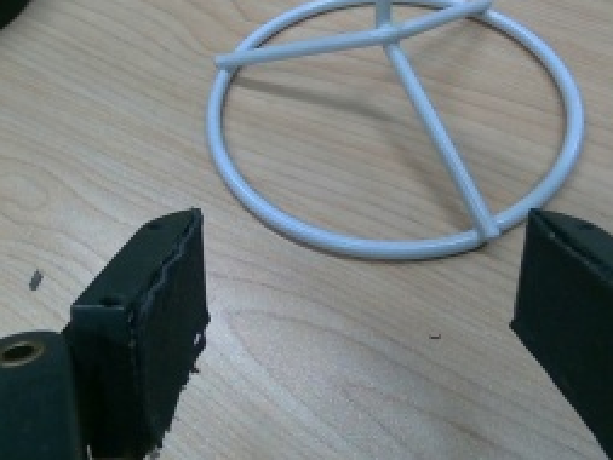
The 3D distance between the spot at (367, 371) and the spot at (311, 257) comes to 39 millimeters.
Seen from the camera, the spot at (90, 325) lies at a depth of 67 millimeters.
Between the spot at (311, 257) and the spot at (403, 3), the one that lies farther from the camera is the spot at (403, 3).
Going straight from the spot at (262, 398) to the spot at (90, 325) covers 82 millimeters.
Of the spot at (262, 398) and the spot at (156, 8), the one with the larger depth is the spot at (156, 8).
